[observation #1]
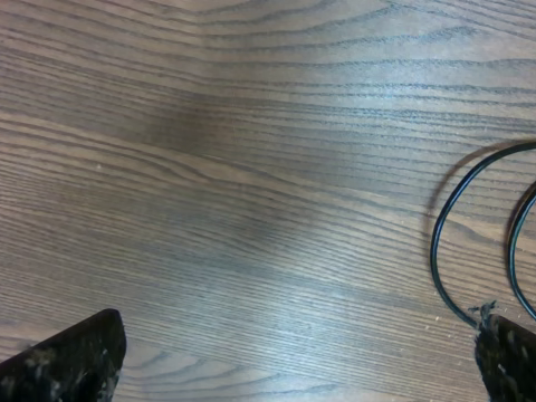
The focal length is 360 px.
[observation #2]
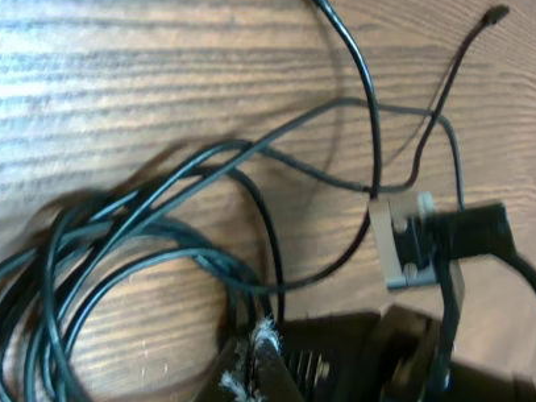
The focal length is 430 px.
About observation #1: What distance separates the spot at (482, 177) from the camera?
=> ~0.24 m.
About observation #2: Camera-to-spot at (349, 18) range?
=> ~0.25 m.
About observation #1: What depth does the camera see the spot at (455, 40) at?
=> ~0.22 m.
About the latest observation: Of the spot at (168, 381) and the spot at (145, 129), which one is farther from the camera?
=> The spot at (168, 381).
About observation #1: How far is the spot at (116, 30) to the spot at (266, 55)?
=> ~0.09 m.
